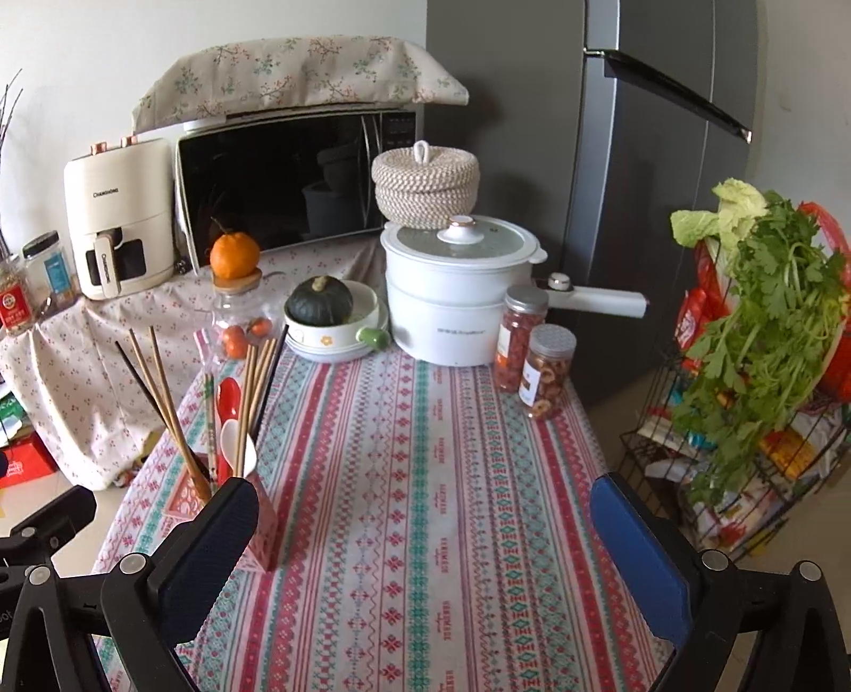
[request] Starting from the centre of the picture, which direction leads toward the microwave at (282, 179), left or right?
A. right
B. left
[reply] B
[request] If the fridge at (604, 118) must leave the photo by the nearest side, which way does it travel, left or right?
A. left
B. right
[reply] B
